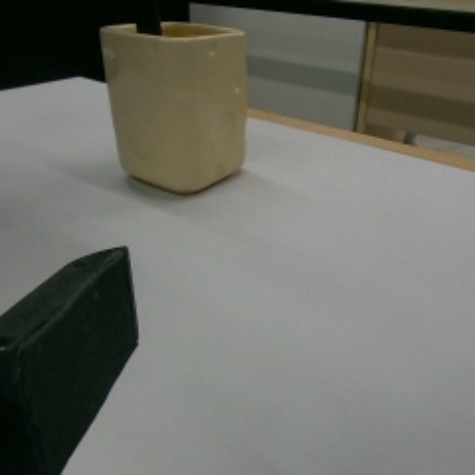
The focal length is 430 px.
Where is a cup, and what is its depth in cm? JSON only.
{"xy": [175, 74], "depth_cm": 27.3}
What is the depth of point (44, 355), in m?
0.061
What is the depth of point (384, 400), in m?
0.176
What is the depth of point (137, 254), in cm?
25.6
